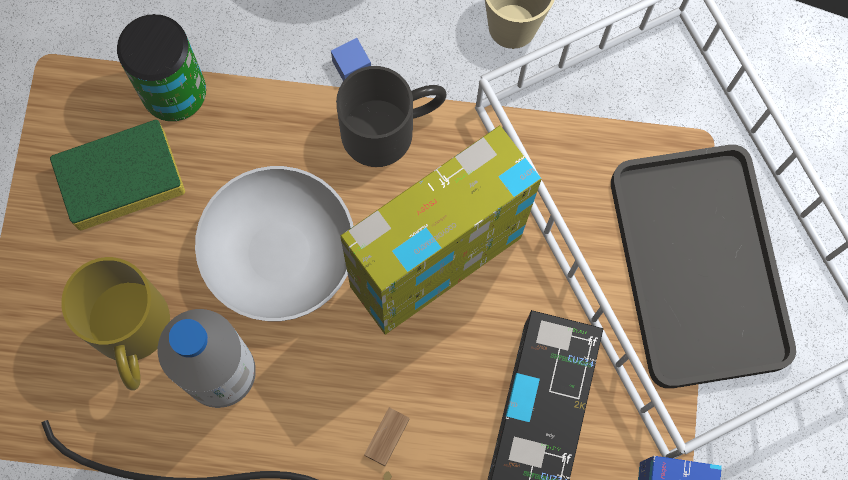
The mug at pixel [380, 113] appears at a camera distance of 4.4 feet.
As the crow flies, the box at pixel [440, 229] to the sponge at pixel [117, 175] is 1.2 feet.
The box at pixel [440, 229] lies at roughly 3.6 feet from the camera.
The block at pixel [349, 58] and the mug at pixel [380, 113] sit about 0.2 feet from each other.
